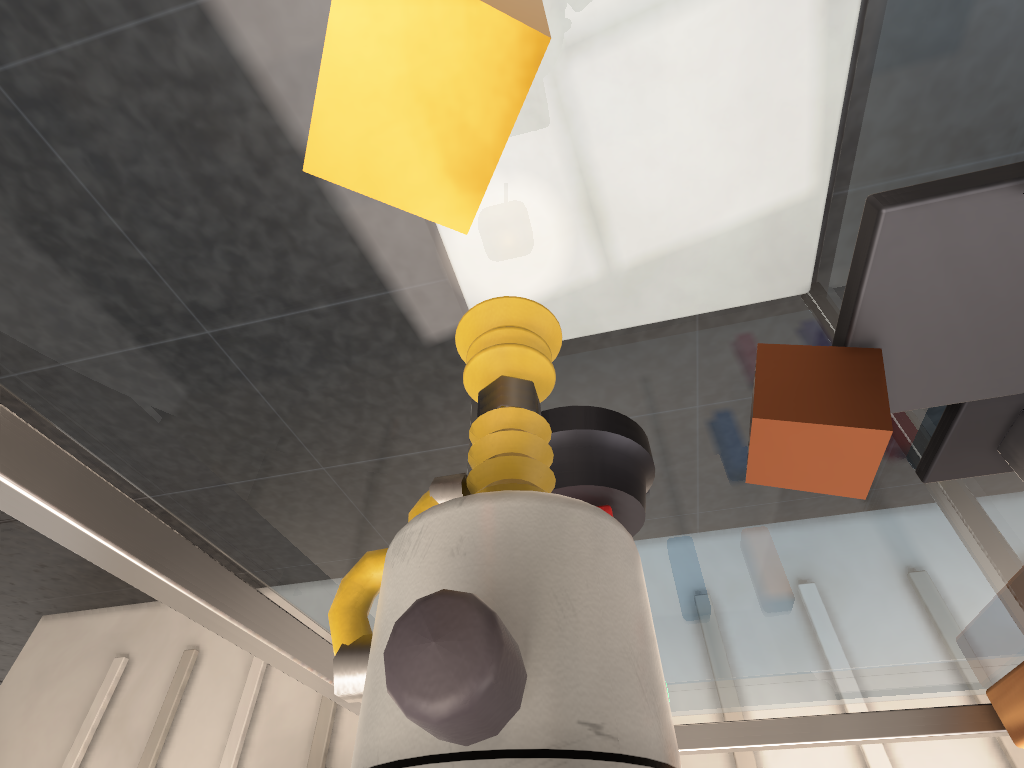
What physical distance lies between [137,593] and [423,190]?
3.00 m

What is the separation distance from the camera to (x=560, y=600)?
6.2 cm

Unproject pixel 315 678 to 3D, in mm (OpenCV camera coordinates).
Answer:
(-170, 255, 460)

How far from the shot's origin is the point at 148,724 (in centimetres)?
208.2

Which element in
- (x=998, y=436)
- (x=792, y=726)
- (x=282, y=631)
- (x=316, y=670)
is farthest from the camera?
(x=792, y=726)

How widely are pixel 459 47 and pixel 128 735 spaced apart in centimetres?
284.4

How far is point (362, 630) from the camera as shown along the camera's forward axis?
0.268 feet

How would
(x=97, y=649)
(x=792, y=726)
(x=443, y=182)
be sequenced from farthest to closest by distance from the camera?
(x=97, y=649) > (x=792, y=726) > (x=443, y=182)

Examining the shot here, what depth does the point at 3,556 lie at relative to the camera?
2.16 m

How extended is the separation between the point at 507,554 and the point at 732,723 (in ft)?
2.63

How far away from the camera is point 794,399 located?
0.22 m

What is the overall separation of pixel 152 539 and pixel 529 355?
1.053ft

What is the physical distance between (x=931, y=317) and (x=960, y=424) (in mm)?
90

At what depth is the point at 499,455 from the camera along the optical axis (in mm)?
92

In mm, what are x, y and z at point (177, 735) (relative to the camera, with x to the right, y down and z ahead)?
(-1272, 1336, 2024)

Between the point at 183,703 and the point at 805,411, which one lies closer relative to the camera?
the point at 805,411

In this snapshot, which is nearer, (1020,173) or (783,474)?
(1020,173)

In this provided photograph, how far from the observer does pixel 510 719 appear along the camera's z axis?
0.05m

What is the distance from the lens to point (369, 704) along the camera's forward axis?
2.43 inches

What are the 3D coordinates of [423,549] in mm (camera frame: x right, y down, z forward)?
(-12, 22, 70)

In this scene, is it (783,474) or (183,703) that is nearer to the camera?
(783,474)

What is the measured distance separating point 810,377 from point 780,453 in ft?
0.11

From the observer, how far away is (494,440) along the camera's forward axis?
0.311ft
